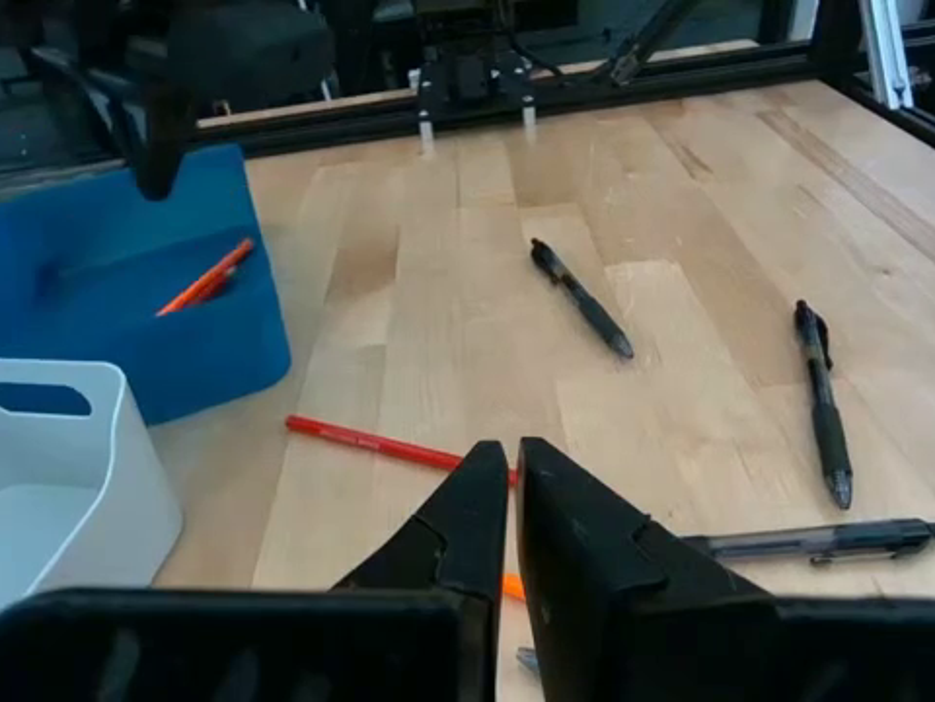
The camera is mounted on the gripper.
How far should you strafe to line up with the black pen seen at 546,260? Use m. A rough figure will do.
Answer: Right by 0.05 meters.
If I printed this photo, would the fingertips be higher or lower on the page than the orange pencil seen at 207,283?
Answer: Lower.
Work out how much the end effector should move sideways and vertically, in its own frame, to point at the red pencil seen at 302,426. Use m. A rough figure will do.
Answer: Left by 0.09 meters, then down by 0.09 meters.
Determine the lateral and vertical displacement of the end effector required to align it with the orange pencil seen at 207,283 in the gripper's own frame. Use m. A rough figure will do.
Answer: Left by 0.19 meters, then down by 0.05 meters.
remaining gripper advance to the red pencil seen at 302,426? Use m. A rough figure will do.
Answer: 0.20 meters.
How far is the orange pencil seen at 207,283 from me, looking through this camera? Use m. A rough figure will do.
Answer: 0.45 meters.
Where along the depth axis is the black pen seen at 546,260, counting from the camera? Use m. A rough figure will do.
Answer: 0.42 meters.
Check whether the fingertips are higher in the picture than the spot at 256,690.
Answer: Yes.
